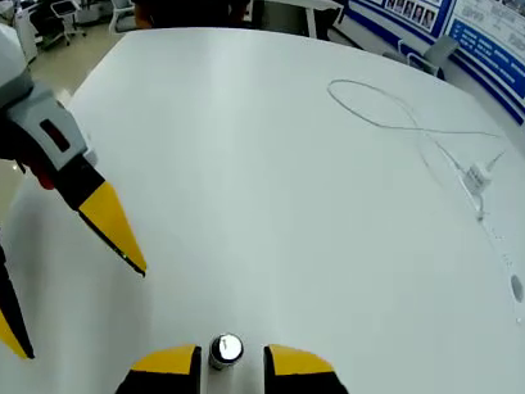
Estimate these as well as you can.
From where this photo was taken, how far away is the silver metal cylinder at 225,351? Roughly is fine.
11 centimeters.
